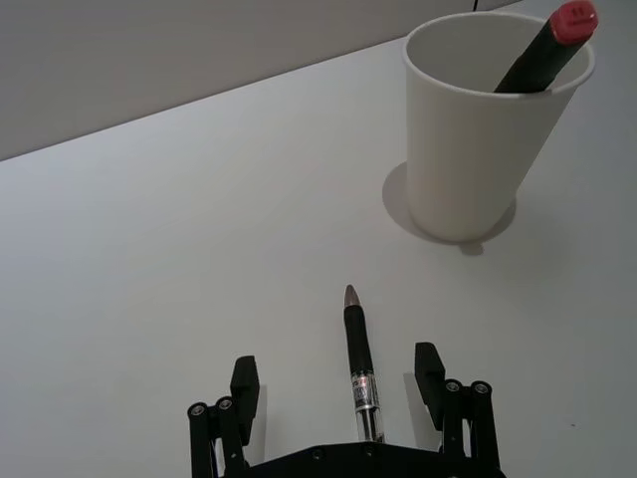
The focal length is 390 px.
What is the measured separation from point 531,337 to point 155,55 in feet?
1.218

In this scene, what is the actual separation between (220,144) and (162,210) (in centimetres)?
8.3

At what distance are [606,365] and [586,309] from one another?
32 millimetres

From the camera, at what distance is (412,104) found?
20.1cm

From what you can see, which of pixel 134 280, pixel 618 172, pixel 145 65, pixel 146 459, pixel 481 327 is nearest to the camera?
pixel 146 459

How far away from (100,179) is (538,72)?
30.8cm

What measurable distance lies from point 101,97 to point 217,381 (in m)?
0.290

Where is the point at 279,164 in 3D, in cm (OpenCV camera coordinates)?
(-3.3, -5.5, 31.6)

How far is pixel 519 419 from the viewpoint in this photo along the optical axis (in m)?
0.190

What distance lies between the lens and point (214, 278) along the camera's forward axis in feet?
0.815

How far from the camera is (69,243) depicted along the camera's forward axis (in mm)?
269

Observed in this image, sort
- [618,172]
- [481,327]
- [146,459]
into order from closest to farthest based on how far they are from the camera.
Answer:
1. [146,459]
2. [481,327]
3. [618,172]

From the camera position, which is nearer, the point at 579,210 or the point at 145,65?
the point at 579,210

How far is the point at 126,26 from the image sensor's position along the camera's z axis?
0.327 m

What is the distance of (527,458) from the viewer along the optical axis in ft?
0.591

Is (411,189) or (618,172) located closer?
(411,189)

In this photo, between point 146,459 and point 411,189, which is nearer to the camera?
point 146,459

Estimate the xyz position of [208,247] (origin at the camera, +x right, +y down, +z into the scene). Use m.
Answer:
(-0.075, 0.009, 0.264)

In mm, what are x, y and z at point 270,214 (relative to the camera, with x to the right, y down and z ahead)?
(-36, -13, 282)

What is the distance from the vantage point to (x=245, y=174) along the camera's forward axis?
1.018 ft

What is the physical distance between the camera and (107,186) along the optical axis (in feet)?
1.006

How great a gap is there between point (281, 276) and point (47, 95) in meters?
0.269

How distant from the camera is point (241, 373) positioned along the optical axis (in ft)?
0.554
